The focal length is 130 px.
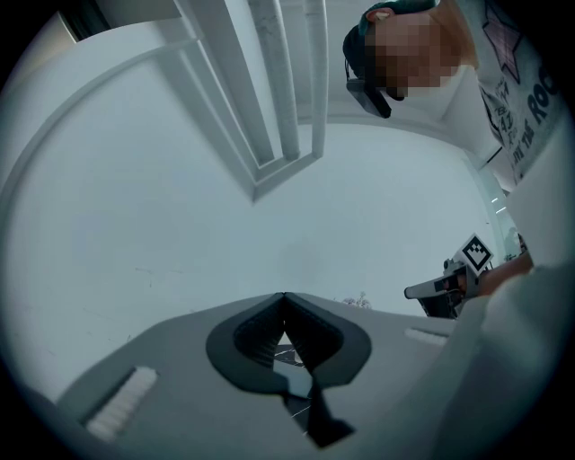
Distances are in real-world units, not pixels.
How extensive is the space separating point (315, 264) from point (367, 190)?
62.5cm

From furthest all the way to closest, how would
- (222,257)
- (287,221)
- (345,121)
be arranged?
(345,121) → (287,221) → (222,257)

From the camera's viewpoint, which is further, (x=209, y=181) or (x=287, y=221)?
(x=287, y=221)

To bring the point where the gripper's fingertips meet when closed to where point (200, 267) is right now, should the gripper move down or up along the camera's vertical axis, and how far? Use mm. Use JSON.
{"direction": "down", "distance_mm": 93}

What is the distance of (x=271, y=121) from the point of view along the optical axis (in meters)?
0.88

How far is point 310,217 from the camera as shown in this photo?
2.803 feet

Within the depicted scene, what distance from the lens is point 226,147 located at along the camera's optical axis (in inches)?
24.21

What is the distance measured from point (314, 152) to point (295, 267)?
89.8cm

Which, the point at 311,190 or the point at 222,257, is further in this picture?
the point at 311,190

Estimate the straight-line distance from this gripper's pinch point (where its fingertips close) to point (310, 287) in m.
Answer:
0.67

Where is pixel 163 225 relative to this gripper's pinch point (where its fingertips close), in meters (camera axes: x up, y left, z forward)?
(0.064, 0.360, 0.202)

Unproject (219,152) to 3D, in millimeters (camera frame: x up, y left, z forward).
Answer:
(369, 321, 563)

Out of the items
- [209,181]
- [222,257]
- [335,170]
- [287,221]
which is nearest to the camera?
[209,181]

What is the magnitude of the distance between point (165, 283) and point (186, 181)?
0.33 metres

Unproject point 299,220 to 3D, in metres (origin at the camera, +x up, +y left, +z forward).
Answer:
(0.053, -0.084, 0.861)

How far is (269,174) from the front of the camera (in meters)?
1.04

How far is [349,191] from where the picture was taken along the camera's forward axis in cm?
86.8

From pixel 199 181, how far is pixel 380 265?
981mm

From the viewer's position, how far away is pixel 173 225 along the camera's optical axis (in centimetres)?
34.7

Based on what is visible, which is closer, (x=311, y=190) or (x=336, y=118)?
(x=311, y=190)

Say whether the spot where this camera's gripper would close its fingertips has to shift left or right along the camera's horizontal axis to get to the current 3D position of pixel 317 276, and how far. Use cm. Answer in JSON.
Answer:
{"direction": "right", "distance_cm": 16.6}

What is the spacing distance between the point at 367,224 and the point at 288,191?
1.865 ft

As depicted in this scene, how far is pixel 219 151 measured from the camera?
56.0 centimetres

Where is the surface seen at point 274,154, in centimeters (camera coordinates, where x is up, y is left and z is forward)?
(64.4, 10.3, 107.5)

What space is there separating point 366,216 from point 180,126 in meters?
1.02

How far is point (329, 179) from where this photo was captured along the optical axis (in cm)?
93.2

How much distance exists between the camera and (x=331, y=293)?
67.9cm
